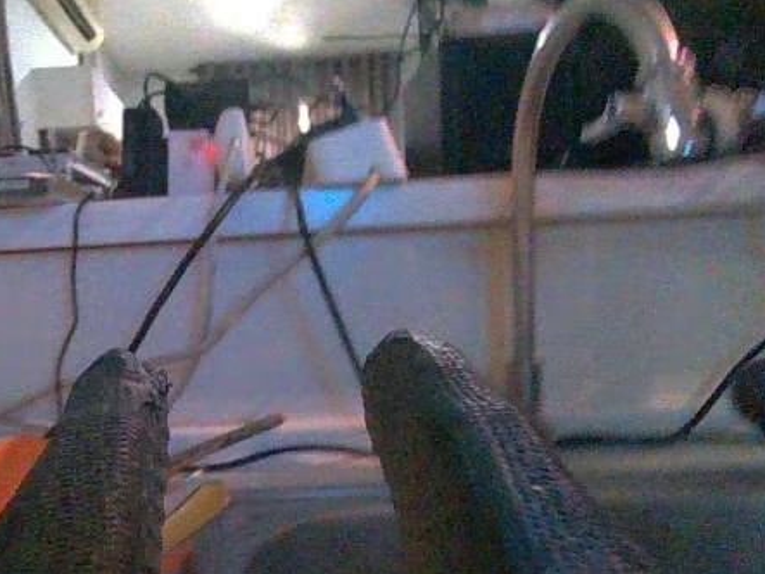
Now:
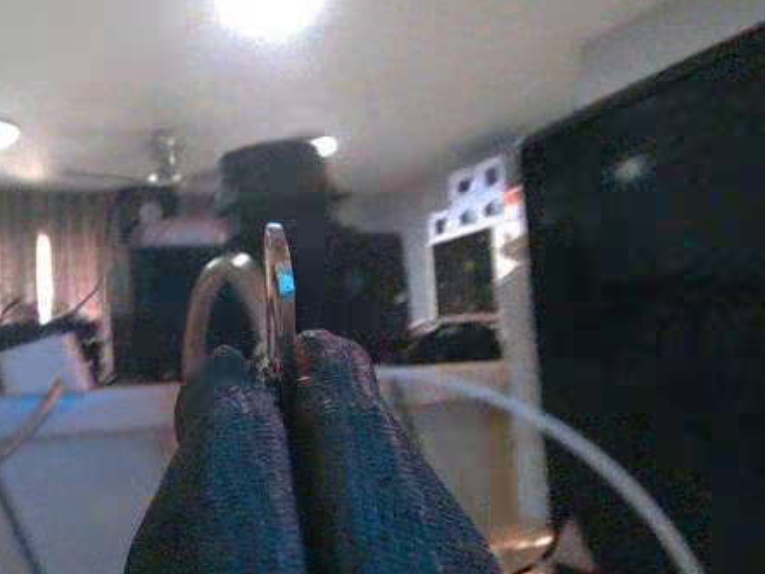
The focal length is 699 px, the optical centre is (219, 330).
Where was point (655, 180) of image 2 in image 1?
out of view
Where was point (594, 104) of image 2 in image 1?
out of view
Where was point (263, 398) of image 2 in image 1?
on the gripper
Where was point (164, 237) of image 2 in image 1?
[477, 27]
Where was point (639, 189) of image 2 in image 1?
out of view
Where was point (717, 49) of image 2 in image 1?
out of view
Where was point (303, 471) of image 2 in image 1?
on the gripper
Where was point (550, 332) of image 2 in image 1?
out of view
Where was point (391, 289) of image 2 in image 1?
out of view
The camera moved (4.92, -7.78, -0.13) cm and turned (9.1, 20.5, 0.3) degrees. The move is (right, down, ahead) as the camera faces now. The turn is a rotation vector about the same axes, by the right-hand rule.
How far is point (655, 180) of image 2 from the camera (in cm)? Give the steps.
In image 1: out of view, so can't triangulate
Depth by eye ≈ 49.7 cm
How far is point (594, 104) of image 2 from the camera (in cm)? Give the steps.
In image 1: out of view, so can't triangulate
Depth by eye ≈ 54.1 cm
